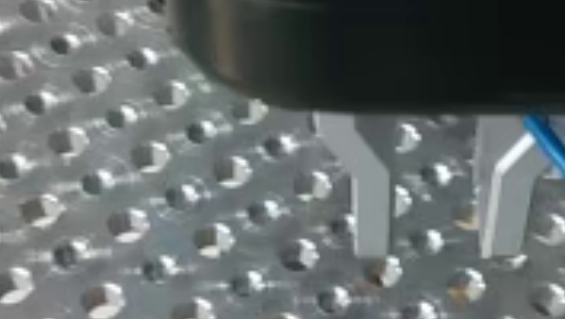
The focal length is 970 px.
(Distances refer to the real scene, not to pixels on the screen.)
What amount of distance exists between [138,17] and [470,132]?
0.309 ft

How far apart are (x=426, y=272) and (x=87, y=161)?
8.6 cm

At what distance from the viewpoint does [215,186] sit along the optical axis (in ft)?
0.778

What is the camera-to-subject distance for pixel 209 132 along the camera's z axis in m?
0.248

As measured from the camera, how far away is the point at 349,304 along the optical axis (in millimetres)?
221

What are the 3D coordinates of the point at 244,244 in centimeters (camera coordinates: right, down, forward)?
(-0.9, 2.0, 22.9)

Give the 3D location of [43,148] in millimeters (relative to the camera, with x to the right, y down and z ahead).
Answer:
(-58, -3, 241)

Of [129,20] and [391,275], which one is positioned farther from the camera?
[129,20]

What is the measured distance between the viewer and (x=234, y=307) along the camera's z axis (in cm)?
21.9

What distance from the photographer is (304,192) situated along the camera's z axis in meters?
0.241

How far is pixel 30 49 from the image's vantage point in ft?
0.847

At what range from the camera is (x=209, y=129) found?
0.815 feet

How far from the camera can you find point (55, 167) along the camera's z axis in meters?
0.238

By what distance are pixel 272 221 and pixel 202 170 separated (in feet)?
0.073

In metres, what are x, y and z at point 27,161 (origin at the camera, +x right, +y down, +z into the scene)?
(-0.061, 0.000, 0.239)

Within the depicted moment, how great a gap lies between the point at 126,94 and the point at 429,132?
3.08 inches

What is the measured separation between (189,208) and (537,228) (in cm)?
8.5

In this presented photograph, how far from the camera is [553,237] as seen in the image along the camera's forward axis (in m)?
0.235

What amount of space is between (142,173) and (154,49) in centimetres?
3.9
